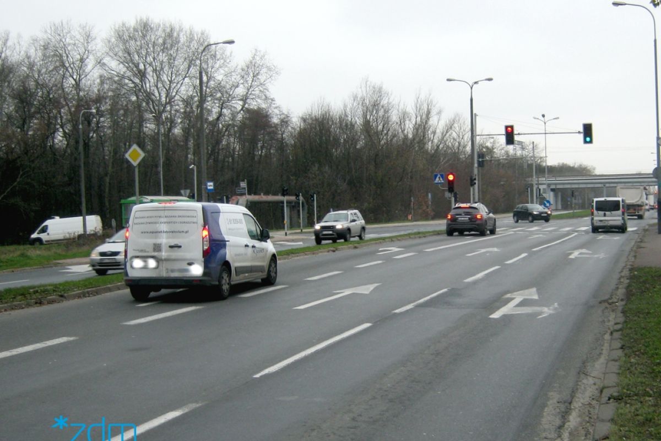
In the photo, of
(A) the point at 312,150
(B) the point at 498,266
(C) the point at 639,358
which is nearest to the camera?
(C) the point at 639,358

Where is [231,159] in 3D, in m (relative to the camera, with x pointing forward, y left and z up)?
(69.94, 9.61, 5.97)

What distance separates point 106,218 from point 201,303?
50.5m

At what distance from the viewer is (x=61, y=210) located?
194ft

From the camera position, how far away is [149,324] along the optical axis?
10.9m

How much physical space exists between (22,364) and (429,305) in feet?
23.5

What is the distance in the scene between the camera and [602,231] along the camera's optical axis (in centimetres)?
4294

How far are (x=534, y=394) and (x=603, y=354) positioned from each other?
88.4 inches

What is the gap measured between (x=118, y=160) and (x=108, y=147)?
1.42m

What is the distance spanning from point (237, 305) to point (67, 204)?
50.8m

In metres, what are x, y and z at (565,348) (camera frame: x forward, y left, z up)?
(9.12, -2.98, -1.62)

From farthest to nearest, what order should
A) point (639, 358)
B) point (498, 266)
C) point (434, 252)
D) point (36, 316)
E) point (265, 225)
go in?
point (265, 225)
point (434, 252)
point (498, 266)
point (36, 316)
point (639, 358)

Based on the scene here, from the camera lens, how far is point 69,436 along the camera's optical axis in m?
5.49

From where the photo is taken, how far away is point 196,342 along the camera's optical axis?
9438mm

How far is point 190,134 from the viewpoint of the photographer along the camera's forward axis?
6288 centimetres

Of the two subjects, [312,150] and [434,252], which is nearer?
[434,252]

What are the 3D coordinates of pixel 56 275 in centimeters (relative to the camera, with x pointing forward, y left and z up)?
(2198, 837, -169)

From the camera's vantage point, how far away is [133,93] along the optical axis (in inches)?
2298

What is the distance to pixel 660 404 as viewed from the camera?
591cm

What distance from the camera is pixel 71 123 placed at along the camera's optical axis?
56.0 meters

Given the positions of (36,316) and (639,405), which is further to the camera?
(36,316)

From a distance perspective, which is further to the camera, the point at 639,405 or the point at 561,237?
the point at 561,237

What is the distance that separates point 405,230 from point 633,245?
939 inches
